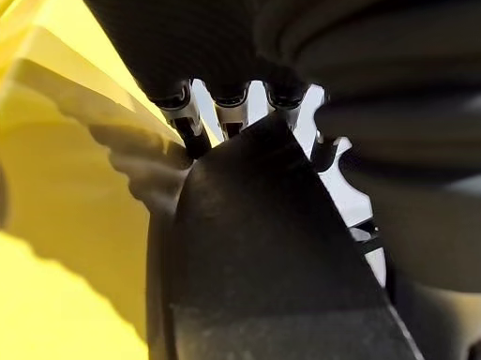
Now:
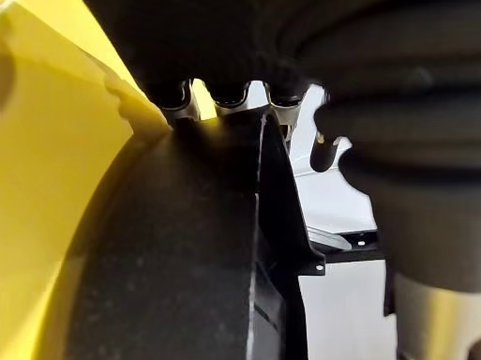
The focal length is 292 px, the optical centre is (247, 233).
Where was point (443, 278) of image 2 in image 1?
on the gripper
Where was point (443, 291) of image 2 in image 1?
on the gripper
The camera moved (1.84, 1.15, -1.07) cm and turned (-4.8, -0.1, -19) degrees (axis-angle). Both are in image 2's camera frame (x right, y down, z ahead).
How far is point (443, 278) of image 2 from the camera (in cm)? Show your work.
In image 1: it moves with the camera, so can't triangulate
Depth by eye ≈ 6.0 cm
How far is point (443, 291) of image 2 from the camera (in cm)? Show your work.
In image 1: it moves with the camera, so can't triangulate
Depth by eye ≈ 6.2 cm
